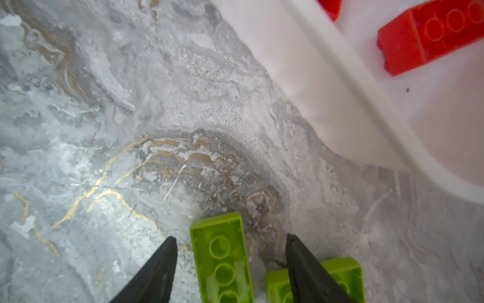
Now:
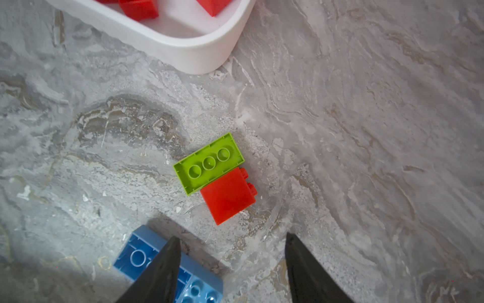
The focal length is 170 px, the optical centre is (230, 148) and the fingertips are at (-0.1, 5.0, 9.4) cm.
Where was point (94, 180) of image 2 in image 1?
[138, 246]
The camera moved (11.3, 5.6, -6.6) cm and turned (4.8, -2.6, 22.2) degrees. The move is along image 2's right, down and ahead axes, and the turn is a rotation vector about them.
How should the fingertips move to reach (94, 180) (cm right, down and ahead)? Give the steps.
Same point in image 1: (138, 246)
Lens distortion: small
With the camera's turn undone = (138, 246) rotated by (-4.8, 2.6, -22.2) degrees = (190, 292)
Shift in y = 292 - 180 = 112 px
Pixels from centre = 292 - 148 = 144 px
Depth = (focal length × move down - pixels from centre × move ahead) / shift = (170 × 5.6 - 144 × (-6.6)) / 112 = (952 - (-950.4)) / 112 = 1902.4 / 112 = 17.0 cm
Right of the camera ≈ -13.6 cm
Down from the camera ≈ 3.0 cm
From the fingertips = (right, down, depth) - fingertips = (-13.6, 3.0, 17.0) - (-0.1, 5.0, 9.4) = (-13.5, -2.0, 7.6) cm
Between the fingers? no
